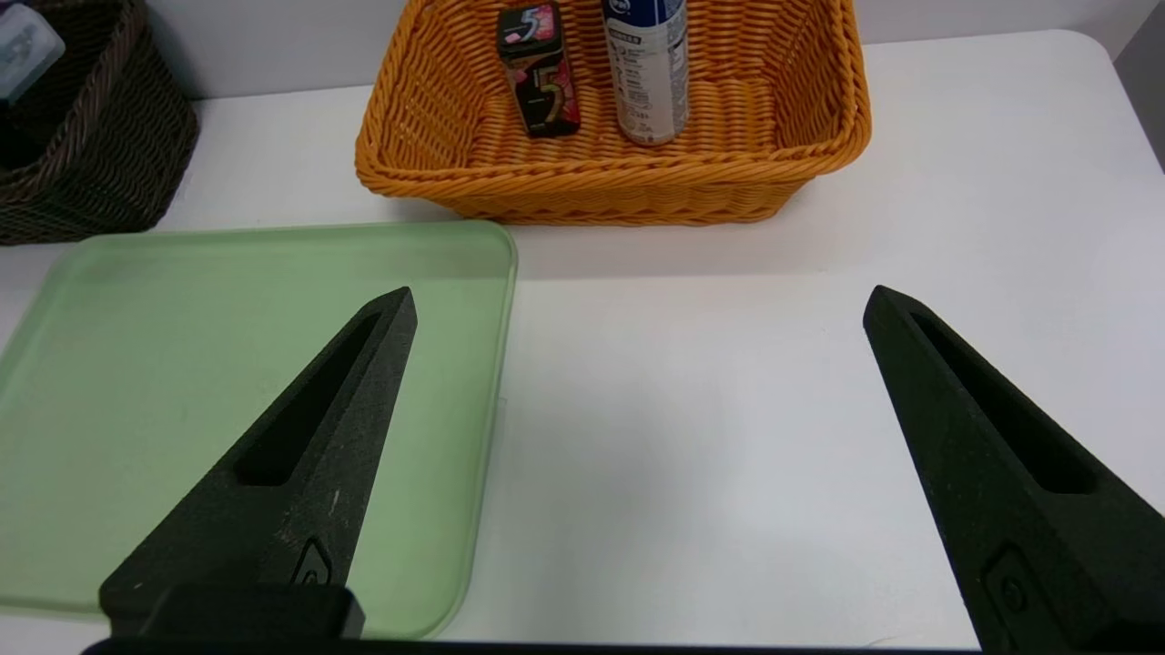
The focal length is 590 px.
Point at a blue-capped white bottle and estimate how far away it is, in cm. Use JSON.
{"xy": [633, 39], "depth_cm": 34.1}
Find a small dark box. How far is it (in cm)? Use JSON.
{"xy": [531, 44], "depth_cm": 37.0}
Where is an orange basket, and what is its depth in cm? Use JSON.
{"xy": [778, 101], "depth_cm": 41.6}
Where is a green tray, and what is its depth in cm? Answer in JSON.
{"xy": [179, 321], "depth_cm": 42.7}
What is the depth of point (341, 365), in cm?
9.4
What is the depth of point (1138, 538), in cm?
6.5
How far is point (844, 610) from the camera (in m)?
0.280
